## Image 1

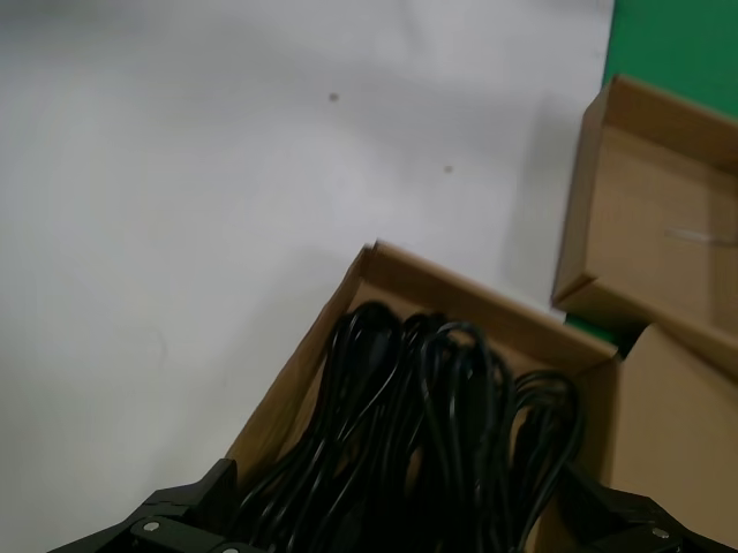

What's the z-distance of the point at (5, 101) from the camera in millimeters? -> 361 millimeters
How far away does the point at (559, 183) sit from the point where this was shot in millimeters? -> 424 millimeters
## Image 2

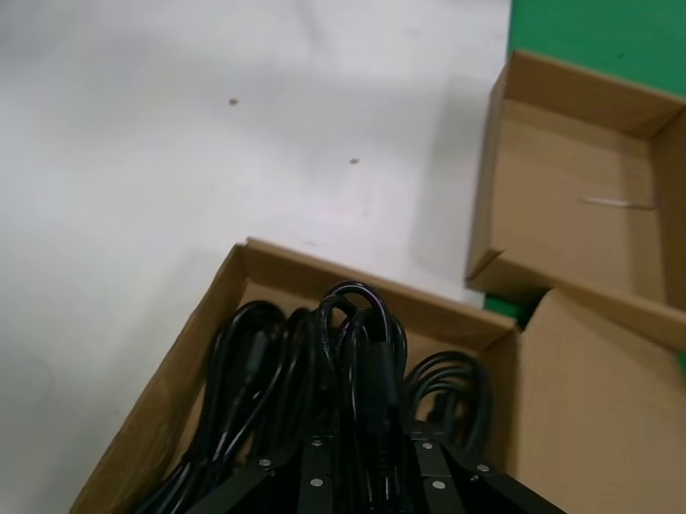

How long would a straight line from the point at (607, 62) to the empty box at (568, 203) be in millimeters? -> 241 millimeters
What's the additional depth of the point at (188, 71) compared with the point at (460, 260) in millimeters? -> 63 millimeters
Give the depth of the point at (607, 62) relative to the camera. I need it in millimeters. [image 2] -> 498 millimeters
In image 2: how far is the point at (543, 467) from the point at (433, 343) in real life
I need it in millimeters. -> 99 millimeters
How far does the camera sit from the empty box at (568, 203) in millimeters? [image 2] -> 387 millimeters
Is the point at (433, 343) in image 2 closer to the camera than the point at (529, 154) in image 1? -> yes
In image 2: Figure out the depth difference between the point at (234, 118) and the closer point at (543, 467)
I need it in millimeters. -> 154 millimeters
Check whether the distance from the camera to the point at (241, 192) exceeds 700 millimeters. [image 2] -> no
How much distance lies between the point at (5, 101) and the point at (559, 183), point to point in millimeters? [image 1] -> 481 millimeters
